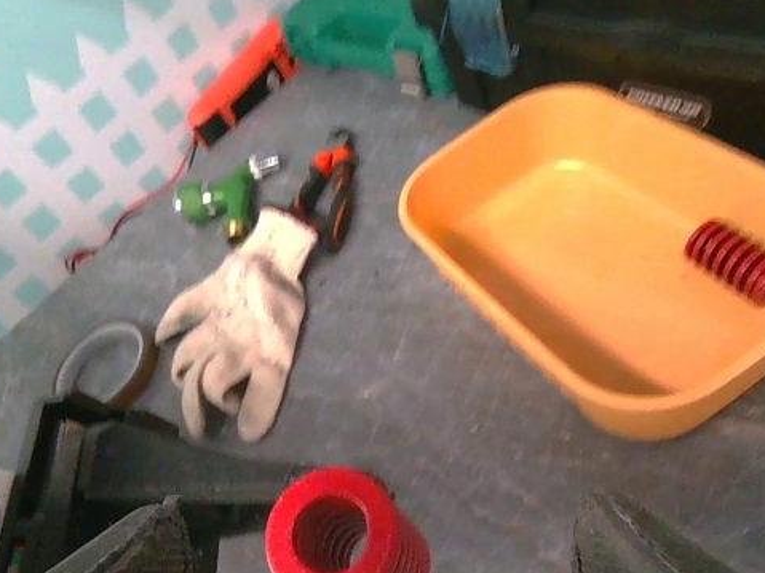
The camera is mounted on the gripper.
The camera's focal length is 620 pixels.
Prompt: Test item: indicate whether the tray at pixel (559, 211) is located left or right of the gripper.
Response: right

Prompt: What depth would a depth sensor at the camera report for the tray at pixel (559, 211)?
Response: 17.6 inches

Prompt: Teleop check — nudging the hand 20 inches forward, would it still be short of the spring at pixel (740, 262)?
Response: no

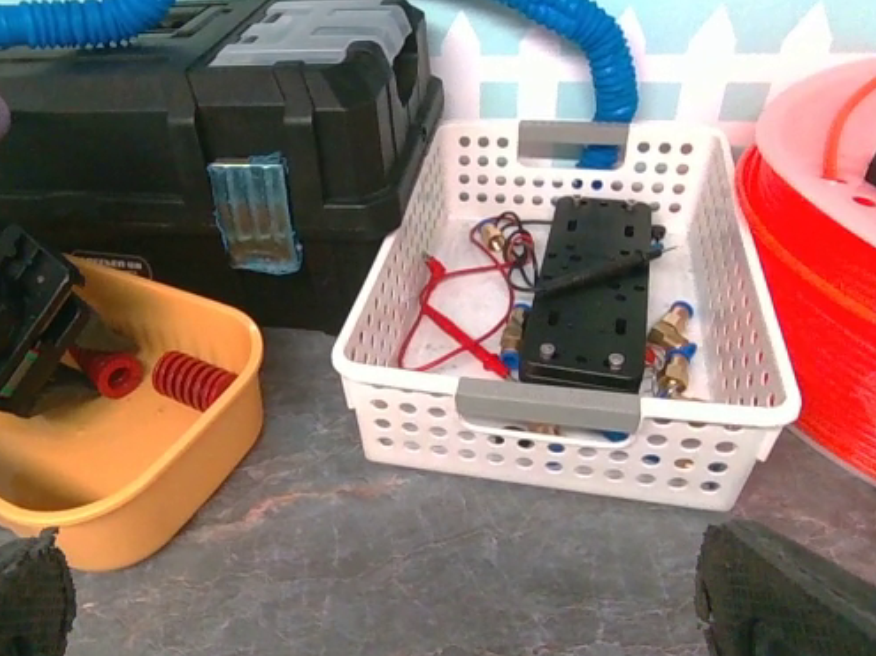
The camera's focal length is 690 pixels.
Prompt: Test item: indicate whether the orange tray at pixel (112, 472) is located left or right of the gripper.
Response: left

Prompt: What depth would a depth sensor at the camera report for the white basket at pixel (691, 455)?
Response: 12.3 inches

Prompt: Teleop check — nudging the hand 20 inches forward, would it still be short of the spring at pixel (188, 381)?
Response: no

